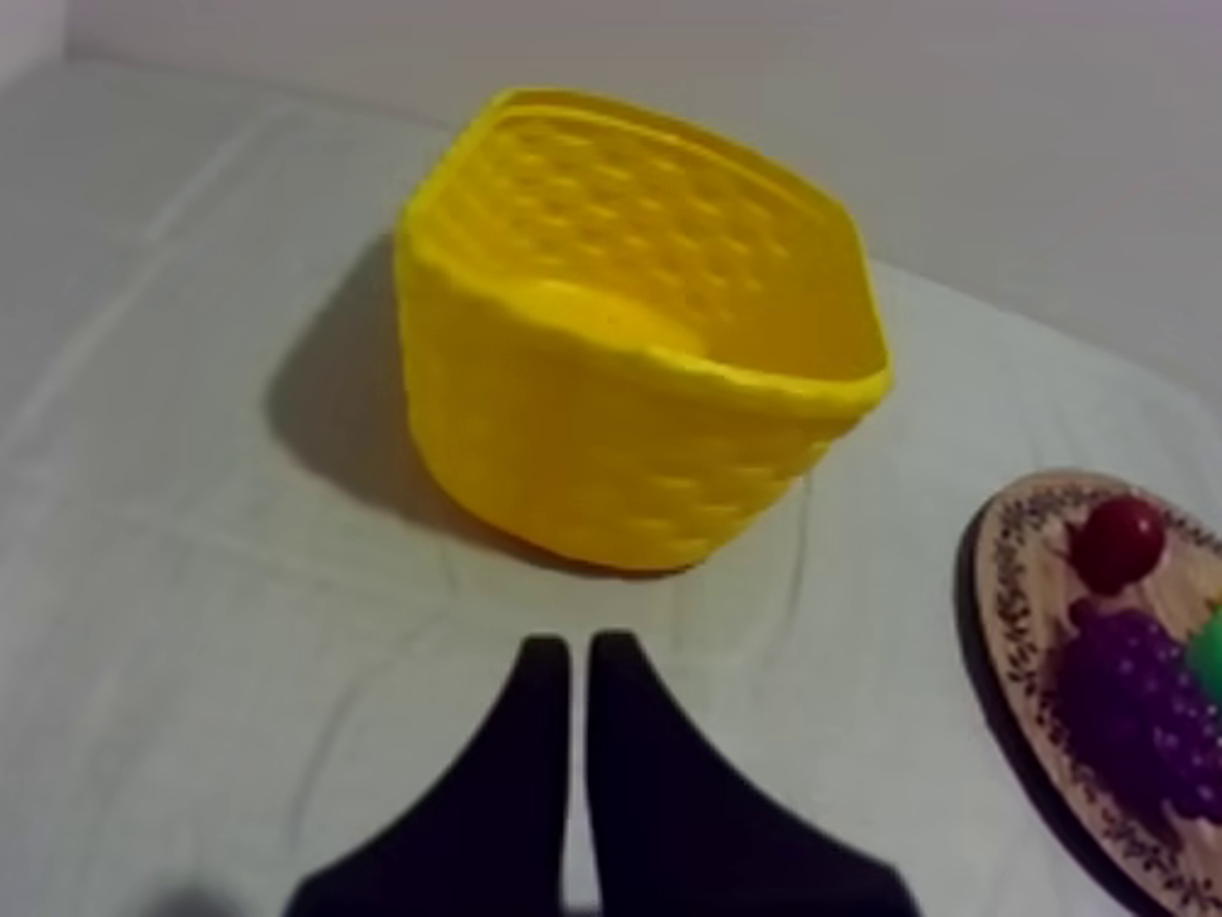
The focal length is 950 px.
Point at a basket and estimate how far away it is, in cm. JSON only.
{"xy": [718, 281], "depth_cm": 51.3}
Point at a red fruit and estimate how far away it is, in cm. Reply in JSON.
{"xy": [1118, 545], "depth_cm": 45.0}
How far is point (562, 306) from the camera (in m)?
0.515
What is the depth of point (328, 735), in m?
0.296
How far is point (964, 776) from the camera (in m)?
0.352
